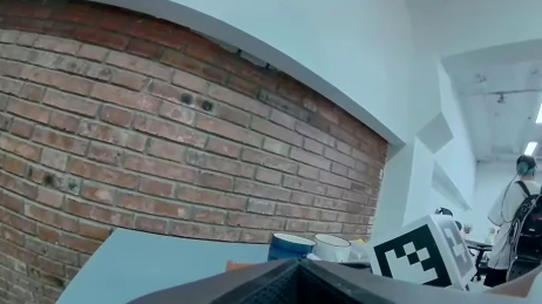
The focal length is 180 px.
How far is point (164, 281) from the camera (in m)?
0.281
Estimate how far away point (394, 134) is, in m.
0.892
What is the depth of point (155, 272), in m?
0.293
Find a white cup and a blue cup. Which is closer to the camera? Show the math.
White cup: at (333, 249), depth ~ 30.1 cm
Blue cup: at (284, 244), depth ~ 25.0 cm
Comparison: 25.0 < 30.1
Closer: blue cup
